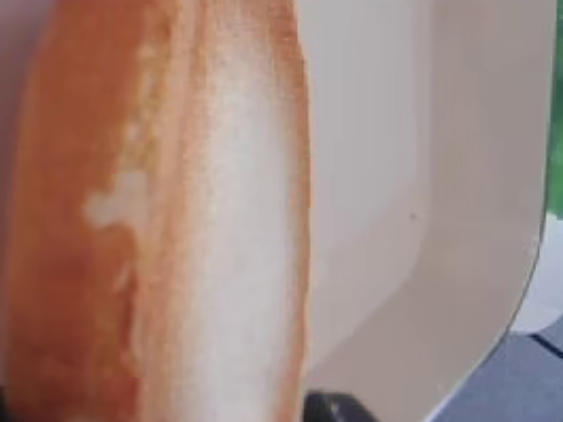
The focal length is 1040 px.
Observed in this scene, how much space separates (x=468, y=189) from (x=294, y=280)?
0.350 ft

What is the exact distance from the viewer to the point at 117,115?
9.8 cm

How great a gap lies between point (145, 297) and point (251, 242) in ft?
0.109

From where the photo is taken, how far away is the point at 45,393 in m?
0.101

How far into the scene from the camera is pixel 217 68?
4.50 inches

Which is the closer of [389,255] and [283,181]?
[283,181]

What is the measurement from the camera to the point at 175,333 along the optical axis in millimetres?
107

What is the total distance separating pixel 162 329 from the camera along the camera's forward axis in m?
0.103

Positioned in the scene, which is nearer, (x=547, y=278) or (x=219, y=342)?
(x=219, y=342)

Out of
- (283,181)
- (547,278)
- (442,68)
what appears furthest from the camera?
(547,278)

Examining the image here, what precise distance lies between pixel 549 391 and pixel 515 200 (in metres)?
0.267

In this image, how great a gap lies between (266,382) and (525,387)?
357 mm

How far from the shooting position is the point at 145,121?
9.9 cm

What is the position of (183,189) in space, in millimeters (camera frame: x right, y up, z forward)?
(-10, 2, 107)

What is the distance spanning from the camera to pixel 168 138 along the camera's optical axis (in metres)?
0.102

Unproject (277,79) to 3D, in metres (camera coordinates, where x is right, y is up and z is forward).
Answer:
(-0.001, 0.017, 0.138)

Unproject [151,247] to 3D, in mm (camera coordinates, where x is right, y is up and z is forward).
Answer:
(-12, -4, 100)

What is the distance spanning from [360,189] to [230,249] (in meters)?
0.110

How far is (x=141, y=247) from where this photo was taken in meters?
0.099

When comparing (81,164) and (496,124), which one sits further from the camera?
(496,124)

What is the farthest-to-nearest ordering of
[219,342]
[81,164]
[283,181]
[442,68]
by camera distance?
[442,68]
[283,181]
[219,342]
[81,164]

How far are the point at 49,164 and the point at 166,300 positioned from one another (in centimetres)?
1.8

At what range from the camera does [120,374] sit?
99 millimetres
